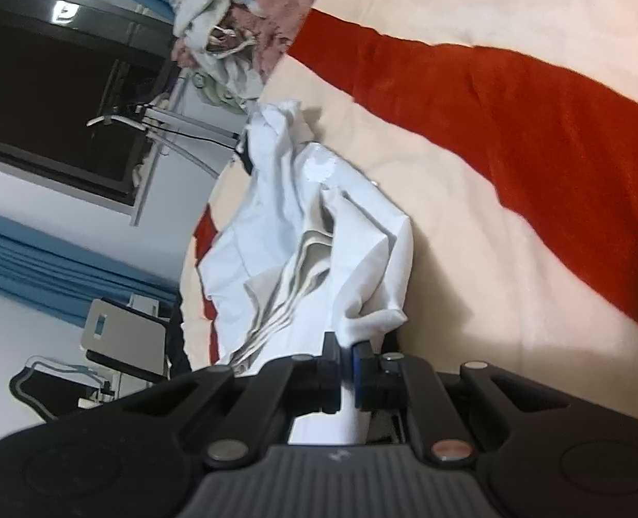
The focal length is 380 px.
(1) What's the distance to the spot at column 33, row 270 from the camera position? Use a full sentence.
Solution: The spot at column 33, row 270 is at a depth of 1.73 meters.
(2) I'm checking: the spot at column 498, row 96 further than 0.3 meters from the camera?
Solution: no
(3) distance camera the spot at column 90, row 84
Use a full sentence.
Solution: The camera is separated from the spot at column 90, row 84 by 1.55 meters.
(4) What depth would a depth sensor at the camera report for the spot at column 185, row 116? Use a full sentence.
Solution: The camera sees the spot at column 185, row 116 at a depth of 1.43 meters.
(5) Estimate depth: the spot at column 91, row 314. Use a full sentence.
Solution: Seen from the camera, the spot at column 91, row 314 lies at a depth of 1.38 meters.
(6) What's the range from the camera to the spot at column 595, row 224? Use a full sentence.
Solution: Relative to the camera, the spot at column 595, row 224 sits at a depth of 0.13 meters.
